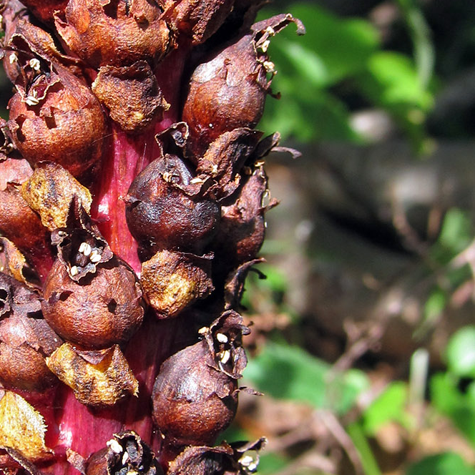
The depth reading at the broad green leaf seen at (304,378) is 238 mm.
